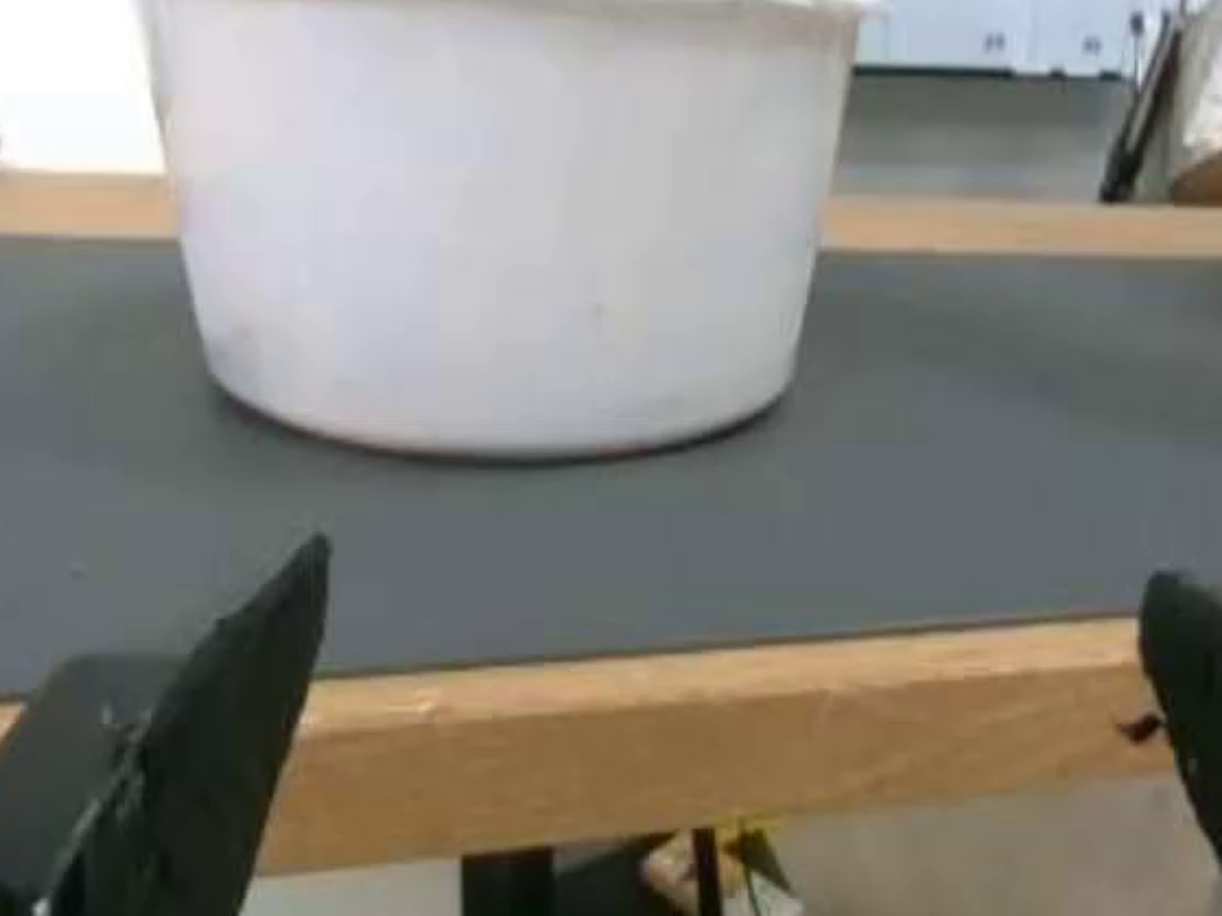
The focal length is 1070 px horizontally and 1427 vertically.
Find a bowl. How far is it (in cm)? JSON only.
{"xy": [486, 184], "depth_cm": 25.7}
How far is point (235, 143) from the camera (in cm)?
26.7
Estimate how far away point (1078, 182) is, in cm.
329.5
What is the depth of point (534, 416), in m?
0.288
